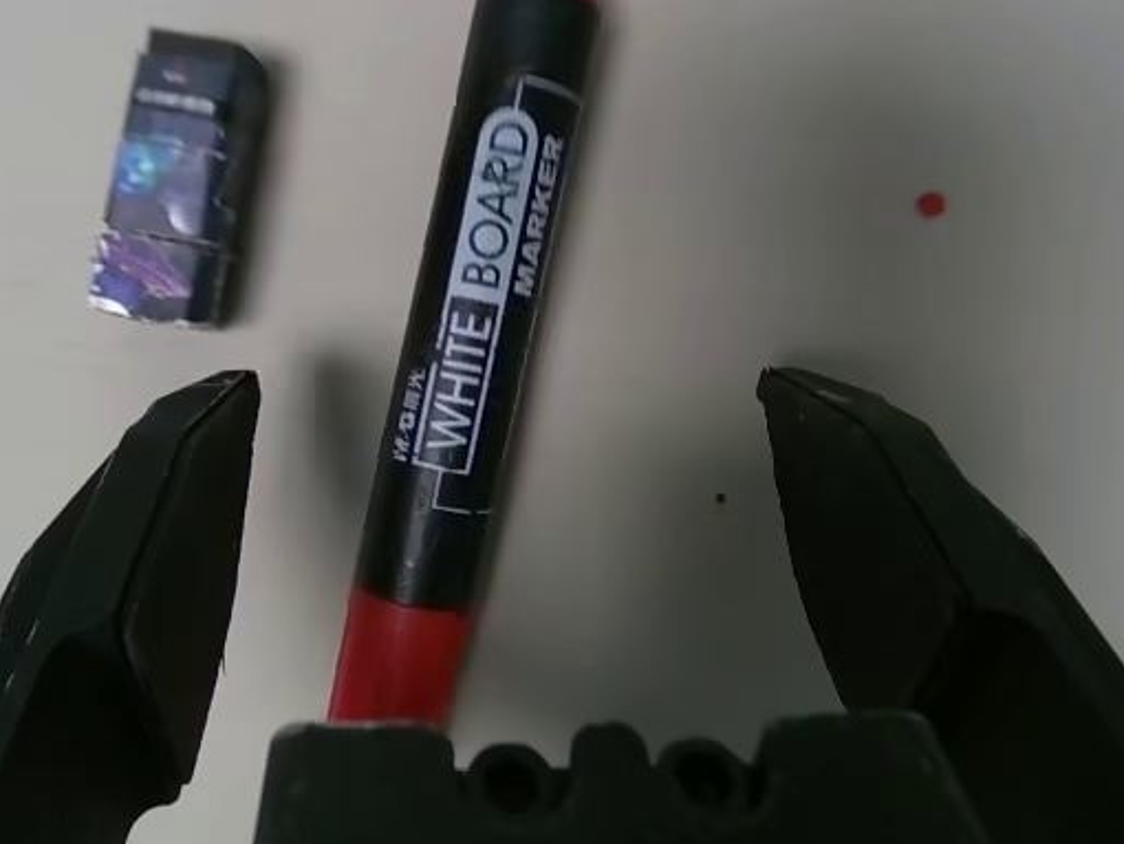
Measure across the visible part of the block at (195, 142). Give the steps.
Physical size ≈ 4.2 cm
Edges: (156, 320), (218, 40)
Apparent size = sqrt((218 - 156)^2 + (320 - 40)^2) = 287 px
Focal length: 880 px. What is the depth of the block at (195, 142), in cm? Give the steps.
Depth = focal length * physical size / apparent size = 880 * 4.2 / 287 = 12.9 cm
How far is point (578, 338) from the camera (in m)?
0.133
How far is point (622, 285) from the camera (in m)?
0.132
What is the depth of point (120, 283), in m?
0.125
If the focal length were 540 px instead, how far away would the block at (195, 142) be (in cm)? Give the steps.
Depth = focal length * physical size / apparent size = 540 * 4.2 / 287 = 7.9 cm
